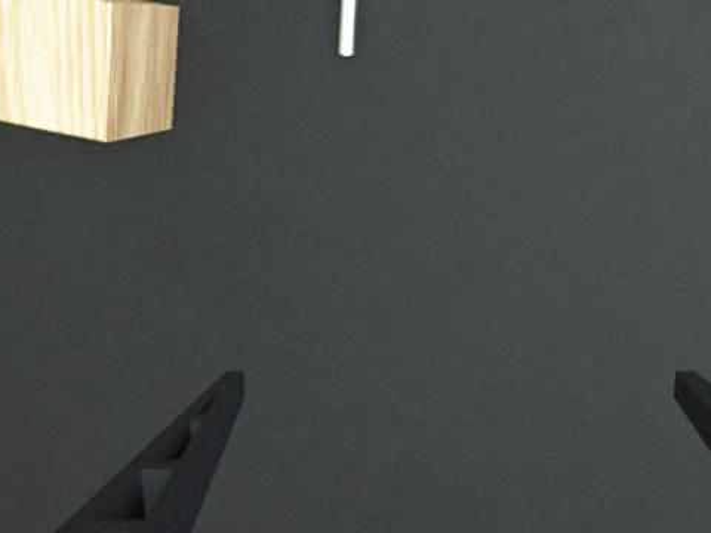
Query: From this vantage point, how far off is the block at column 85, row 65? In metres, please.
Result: 0.334 m
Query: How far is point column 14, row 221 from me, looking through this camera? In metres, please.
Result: 0.435 m
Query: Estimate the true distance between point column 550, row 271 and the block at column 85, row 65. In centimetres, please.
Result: 21.5 cm
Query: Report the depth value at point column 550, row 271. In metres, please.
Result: 0.357 m
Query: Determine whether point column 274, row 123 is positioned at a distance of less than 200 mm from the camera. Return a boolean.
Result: False
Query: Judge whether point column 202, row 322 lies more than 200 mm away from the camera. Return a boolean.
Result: True
